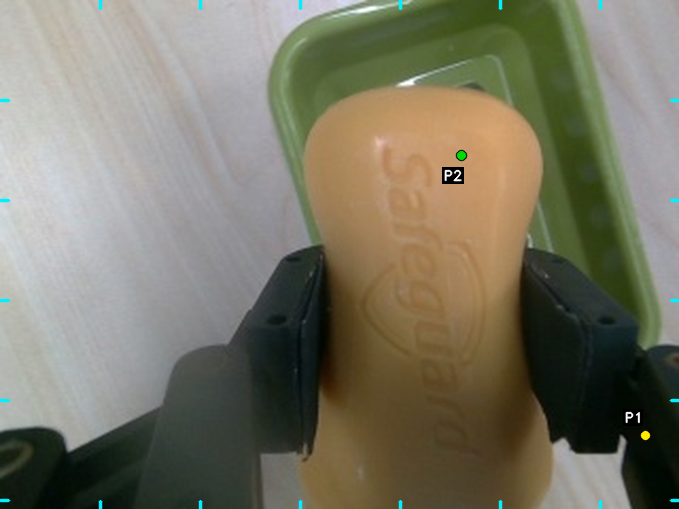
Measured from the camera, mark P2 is 3 inches away.
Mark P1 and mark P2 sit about 2 inches from each other.
